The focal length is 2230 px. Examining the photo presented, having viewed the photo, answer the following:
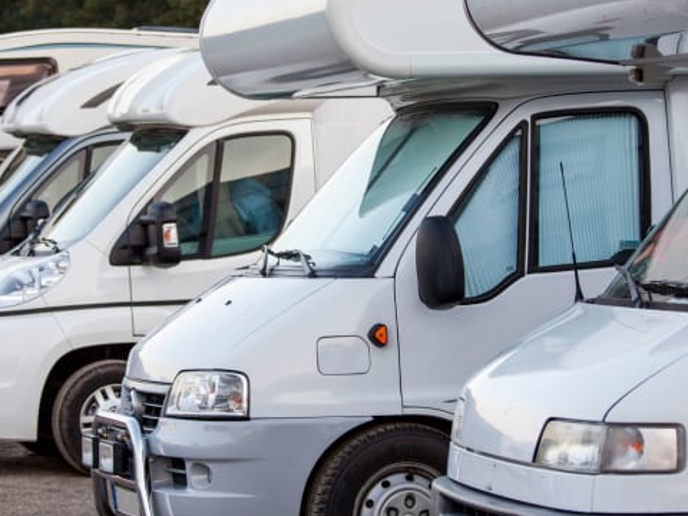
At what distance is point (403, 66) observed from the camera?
8.20 meters

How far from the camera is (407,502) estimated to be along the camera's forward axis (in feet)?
26.8

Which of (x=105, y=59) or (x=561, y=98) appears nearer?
(x=561, y=98)

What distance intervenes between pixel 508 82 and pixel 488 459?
242cm

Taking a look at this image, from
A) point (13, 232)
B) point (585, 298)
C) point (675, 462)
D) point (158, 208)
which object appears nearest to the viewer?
point (675, 462)

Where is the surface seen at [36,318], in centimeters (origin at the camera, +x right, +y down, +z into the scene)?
(-160, 32, 1163)

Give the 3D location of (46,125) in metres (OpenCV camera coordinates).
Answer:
(-1.88, -0.84, 14.08)

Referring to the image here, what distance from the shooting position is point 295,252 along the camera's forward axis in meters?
8.67

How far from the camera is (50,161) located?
13.8 meters

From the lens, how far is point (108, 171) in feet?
39.7

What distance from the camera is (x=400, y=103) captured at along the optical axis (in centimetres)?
914

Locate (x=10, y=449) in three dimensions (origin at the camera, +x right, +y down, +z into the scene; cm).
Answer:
(-206, 119, 1384)

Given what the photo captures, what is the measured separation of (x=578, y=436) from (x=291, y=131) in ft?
18.2

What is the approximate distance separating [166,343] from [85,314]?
3139mm

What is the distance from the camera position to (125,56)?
14.6 meters

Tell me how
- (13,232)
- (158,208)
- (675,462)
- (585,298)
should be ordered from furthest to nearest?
(13,232), (158,208), (585,298), (675,462)

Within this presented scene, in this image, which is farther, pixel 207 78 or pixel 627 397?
pixel 207 78

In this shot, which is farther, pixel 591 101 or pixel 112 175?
pixel 112 175

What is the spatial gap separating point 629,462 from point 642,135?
287 centimetres

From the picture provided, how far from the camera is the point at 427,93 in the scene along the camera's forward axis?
880cm

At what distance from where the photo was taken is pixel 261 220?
11458 millimetres

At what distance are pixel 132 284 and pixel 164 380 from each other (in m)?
3.17

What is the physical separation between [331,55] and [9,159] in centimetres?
702
